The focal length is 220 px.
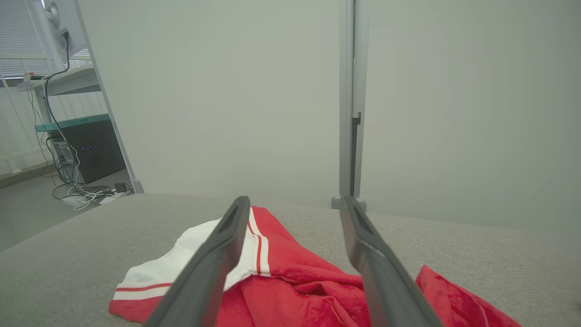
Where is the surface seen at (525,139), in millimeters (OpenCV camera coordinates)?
(537, -99, 491)

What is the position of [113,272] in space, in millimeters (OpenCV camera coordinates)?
(-228, 116, 282)

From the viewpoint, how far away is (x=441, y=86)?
51.7 cm

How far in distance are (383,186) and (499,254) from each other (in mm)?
395

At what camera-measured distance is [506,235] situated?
0.305 meters

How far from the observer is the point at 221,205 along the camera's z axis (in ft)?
1.516

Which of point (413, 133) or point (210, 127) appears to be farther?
point (210, 127)

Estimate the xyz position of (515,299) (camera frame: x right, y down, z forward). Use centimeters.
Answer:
(21.9, 11.4, 20.7)

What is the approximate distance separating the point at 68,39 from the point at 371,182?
1.681 metres

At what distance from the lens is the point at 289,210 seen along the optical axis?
16.37 inches

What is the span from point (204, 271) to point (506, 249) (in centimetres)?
37.5

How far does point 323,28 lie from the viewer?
0.564m

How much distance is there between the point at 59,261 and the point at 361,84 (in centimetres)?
69.5

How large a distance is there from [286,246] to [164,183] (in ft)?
3.036

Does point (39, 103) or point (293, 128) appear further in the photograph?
point (39, 103)

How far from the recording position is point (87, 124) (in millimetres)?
1580

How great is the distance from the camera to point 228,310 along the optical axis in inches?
8.13

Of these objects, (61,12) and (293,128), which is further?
(61,12)

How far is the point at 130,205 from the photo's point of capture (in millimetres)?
494

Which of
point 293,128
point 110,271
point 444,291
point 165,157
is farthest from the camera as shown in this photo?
point 165,157

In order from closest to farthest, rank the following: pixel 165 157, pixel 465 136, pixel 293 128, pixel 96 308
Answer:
pixel 96 308 < pixel 465 136 < pixel 293 128 < pixel 165 157

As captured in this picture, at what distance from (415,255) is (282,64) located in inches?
23.01

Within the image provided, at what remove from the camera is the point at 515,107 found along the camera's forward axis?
1.567 ft
